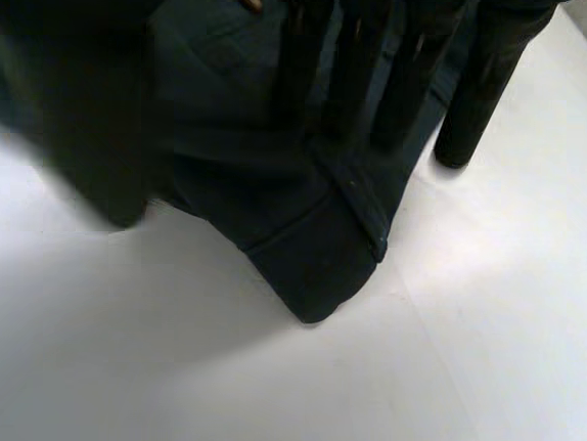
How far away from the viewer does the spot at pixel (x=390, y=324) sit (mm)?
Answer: Close to 178 mm.
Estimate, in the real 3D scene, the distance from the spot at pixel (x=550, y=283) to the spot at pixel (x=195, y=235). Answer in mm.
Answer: They're about 210 mm apart.
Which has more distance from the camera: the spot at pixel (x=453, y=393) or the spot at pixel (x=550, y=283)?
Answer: The spot at pixel (x=550, y=283) is further away.
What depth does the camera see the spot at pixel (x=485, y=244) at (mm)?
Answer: Close to 227 mm.
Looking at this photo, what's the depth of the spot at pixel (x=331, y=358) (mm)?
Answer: The spot at pixel (x=331, y=358) sits about 165 mm away.
